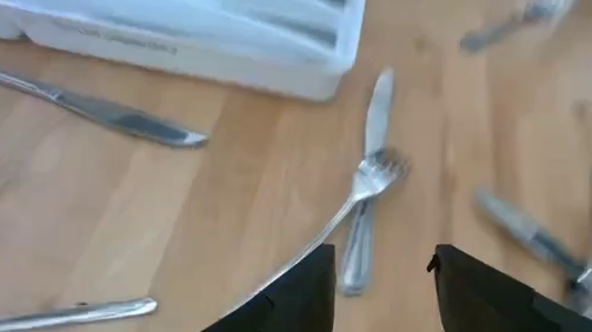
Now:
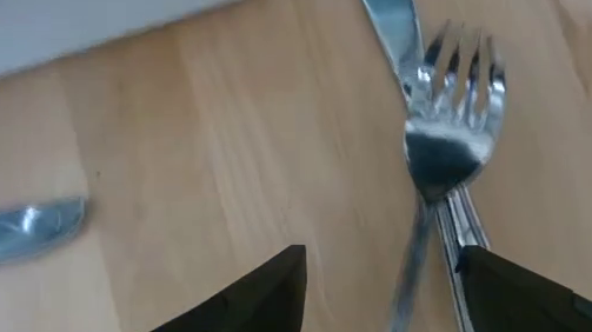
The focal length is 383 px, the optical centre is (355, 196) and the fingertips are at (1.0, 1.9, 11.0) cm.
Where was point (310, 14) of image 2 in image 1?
[342, 116]
